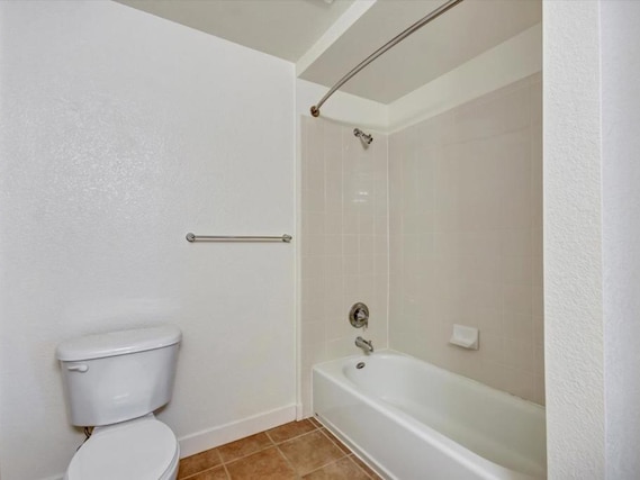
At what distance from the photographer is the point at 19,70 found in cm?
129

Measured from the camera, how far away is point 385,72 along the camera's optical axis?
1.93 metres

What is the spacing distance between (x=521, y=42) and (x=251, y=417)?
2.49m

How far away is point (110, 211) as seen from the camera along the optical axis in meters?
1.44

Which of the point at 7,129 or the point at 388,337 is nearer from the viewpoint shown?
the point at 7,129

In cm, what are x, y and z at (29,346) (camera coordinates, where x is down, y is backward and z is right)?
(45, -130, -123)

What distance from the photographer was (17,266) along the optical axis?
1.28 metres

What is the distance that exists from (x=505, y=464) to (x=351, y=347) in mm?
997

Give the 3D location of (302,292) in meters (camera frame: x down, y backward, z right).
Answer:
(0.33, -1.94, -0.11)

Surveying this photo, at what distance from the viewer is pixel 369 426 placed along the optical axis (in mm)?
1535

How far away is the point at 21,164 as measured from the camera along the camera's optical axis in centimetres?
129

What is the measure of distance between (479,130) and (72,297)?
2.22m

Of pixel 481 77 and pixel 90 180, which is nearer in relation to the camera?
pixel 90 180

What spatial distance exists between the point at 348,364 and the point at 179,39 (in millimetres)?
2132

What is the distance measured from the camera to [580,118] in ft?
2.16

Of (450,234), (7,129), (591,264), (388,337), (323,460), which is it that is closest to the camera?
(591,264)

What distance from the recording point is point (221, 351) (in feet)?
5.61

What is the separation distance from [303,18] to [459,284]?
1691 millimetres

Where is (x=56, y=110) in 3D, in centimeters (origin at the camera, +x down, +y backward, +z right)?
(-57, -135, -116)

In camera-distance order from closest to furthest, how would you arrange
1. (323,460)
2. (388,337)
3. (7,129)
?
(7,129), (323,460), (388,337)

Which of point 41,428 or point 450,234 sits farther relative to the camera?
point 450,234

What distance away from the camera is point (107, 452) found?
1.07 meters

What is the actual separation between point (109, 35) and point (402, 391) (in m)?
2.60
